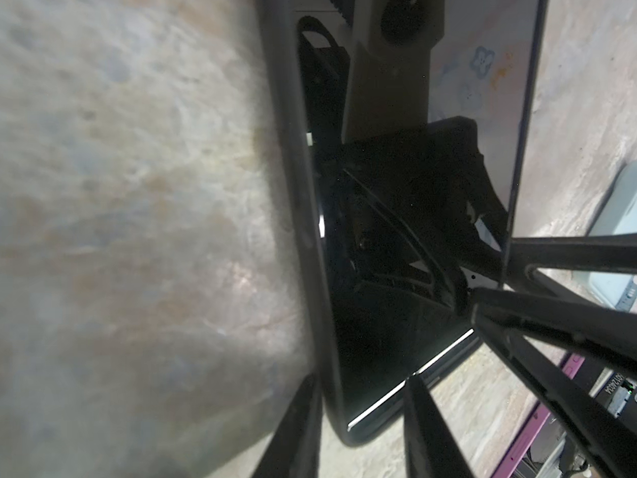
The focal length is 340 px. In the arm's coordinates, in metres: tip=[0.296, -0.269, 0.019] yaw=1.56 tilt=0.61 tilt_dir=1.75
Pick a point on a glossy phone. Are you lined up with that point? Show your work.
Glossy phone: at (410, 201)
Going straight down, the gripper lands at: (353, 387)
Offset right in the picture: about 0.018 m
Offset up in the picture: about 0.048 m
Picture right, in the arm's axes = (cos(yaw), sin(yaw)) = (cos(1.56), sin(1.56)) = (0.011, 1.000)
Picture up, in the arm's axes = (-sin(yaw), cos(yaw)) = (-1.000, 0.011)
Move = offset right * picture right + offset up * picture up = 0.018 * (0.011, 1.000) + 0.048 * (-1.000, 0.011) = (-0.048, 0.019) m
Target = tip + move = (0.296, -0.269) + (-0.048, 0.019) = (0.248, -0.250) m
Distance to move = sqrt((-0.048)^2 + 0.019^2) = 0.052 m
Lined up (within 0.02 m)? 0.052 >= 0.02, so no
